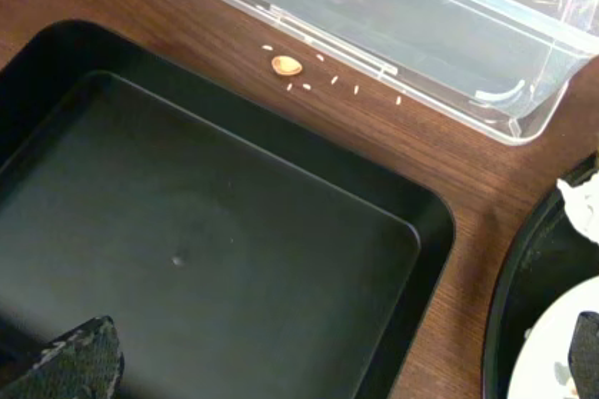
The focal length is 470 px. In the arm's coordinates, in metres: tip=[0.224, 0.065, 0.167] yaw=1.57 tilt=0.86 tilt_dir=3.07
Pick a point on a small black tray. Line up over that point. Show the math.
Small black tray: pixel (553, 259)
Where the gripper would land: (318, 358)
Error right in the picture ~ 0.145 m
Error up in the picture ~ 0.059 m
Picture right, in the arm's axes = (cos(yaw), sin(yaw)) = (cos(1.57), sin(1.57)) = (0.001, 1.000)
Picture up, in the arm's axes = (-sin(yaw), cos(yaw)) = (-1.000, 0.001)
Move = error right * picture right + error up * picture up = 0.145 * (0.001, 1.000) + 0.059 * (-1.000, 0.001) = (-0.059, 0.145) m
New position = tip + move = (0.224, 0.065) + (-0.059, 0.145) = (0.165, 0.210) m
Length of the move = sqrt((-0.059)**2 + 0.145**2) = 0.157 m
Lined up already (within 0.02 m)? 0.157 >= 0.02, so no
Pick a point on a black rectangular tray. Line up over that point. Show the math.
Black rectangular tray: pixel (117, 195)
Where the gripper would land: (318, 358)
Error right in the picture ~ -0.125 m
Error up in the picture ~ 0.090 m
Picture right, in the arm's axes = (cos(yaw), sin(yaw)) = (cos(1.57), sin(1.57)) = (0.001, 1.000)
Picture up, in the arm's axes = (-sin(yaw), cos(yaw)) = (-1.000, 0.001)
Move = error right * picture right + error up * picture up = -0.125 * (0.001, 1.000) + 0.090 * (-1.000, 0.001) = (-0.090, -0.125) m
New position = tip + move = (0.224, 0.065) + (-0.090, -0.125) = (0.134, -0.060) m
Length of the move = sqrt((-0.090)**2 + (-0.125)**2) = 0.154 m
Lined up already (within 0.02 m)? 0.154 >= 0.02, so no
